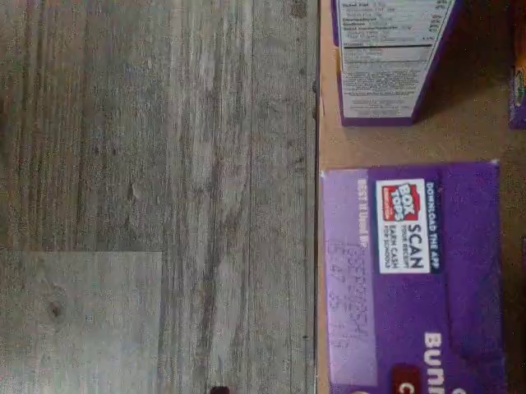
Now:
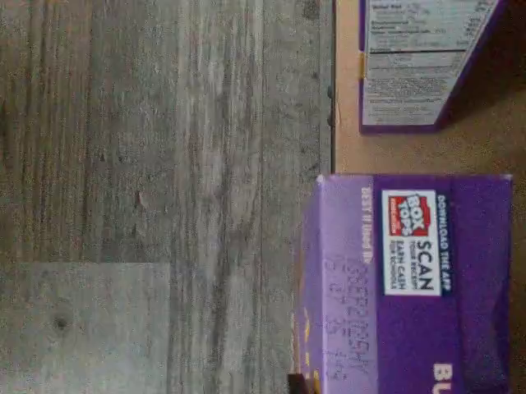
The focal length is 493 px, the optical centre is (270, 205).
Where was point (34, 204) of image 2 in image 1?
[31, 196]
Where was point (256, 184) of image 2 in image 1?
[245, 176]
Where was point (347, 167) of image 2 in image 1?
[331, 159]
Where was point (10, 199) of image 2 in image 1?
[7, 190]
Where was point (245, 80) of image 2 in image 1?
[235, 76]
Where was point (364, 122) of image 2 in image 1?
[345, 115]
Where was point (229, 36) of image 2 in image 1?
[220, 33]
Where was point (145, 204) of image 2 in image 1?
[138, 196]
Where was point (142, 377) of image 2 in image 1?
[135, 362]
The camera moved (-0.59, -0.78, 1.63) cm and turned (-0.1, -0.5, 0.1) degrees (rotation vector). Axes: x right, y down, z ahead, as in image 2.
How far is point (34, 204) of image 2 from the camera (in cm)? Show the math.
In image 1: (31, 196)
Lens distortion: small
With the camera's turn undone = (31, 196) rotated by (0.1, 0.5, -0.1) degrees = (36, 196)
Disparity in y = 196 - 204 = -8 px, too small to triangulate
Estimated depth ≈ 43.6 cm
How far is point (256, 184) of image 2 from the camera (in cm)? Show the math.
In image 1: (245, 176)
Lens distortion: small
With the camera's turn undone = (245, 176) rotated by (0.1, 0.5, -0.1) degrees = (249, 175)
Disparity in y = 175 - 184 = -9 px, too small to triangulate
Estimated depth ≈ 40.6 cm
